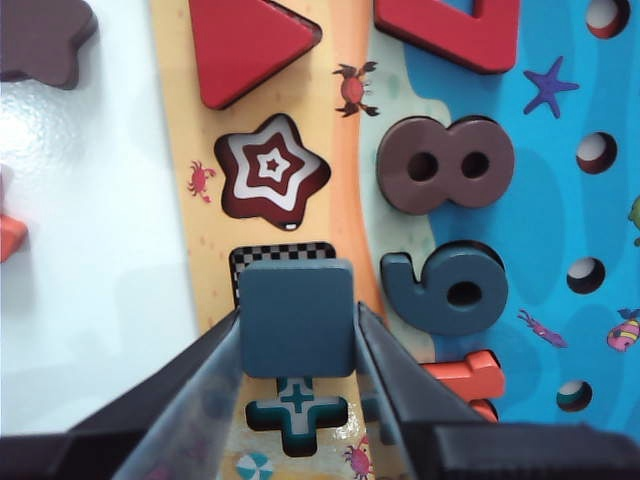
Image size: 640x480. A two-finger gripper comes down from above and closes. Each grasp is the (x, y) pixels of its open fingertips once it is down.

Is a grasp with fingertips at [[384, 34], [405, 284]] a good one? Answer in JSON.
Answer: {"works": false, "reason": "blocked"}

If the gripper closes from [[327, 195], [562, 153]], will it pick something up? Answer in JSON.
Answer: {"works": true}

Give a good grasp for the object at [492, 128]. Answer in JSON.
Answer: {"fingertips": [[349, 189], [537, 143]]}

